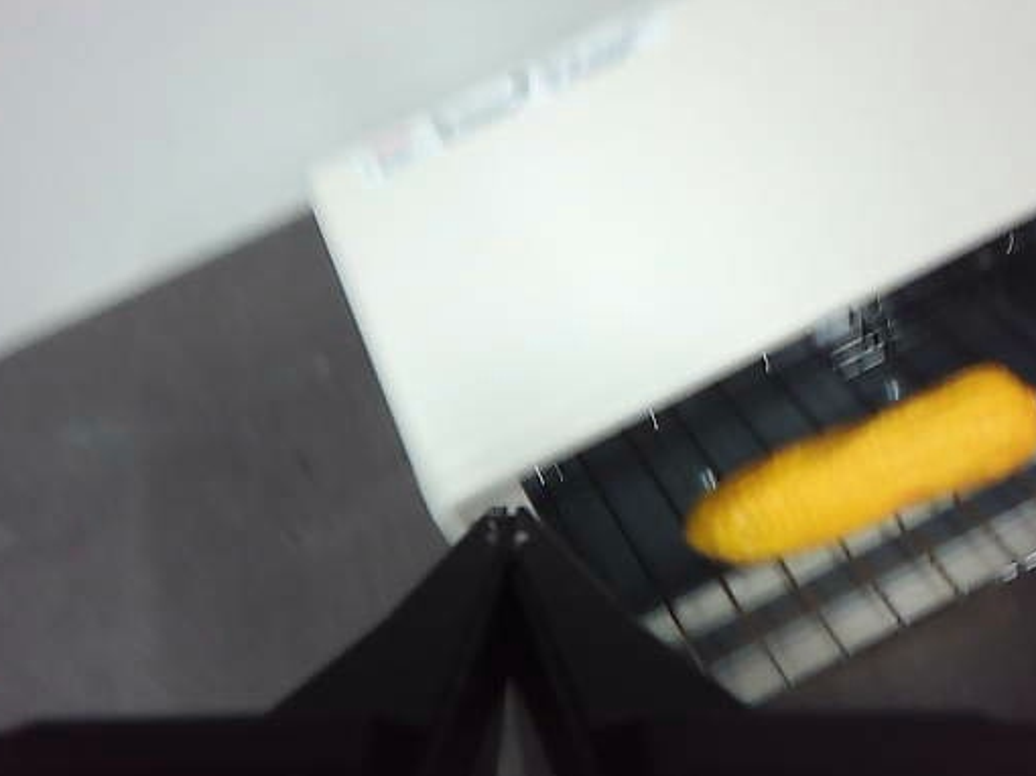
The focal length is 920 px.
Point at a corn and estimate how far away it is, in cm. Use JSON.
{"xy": [967, 431], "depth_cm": 35.3}
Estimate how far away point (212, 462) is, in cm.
60.5
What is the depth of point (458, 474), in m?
0.274
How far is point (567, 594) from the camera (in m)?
0.101
